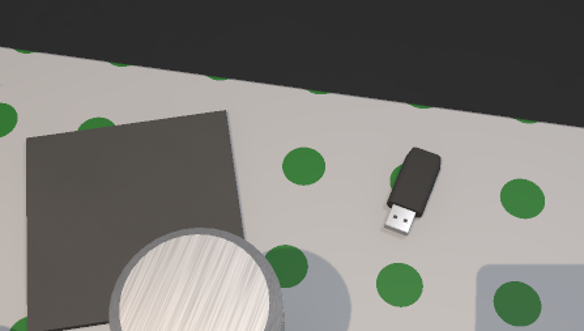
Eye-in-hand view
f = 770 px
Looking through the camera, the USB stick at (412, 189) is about 38.6cm away.
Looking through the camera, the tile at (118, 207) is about 38.8cm away.
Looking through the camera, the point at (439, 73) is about 157.0cm away.
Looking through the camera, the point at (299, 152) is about 40.7cm away.
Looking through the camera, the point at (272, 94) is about 42.4cm away.
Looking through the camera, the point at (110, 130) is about 40.9cm away.
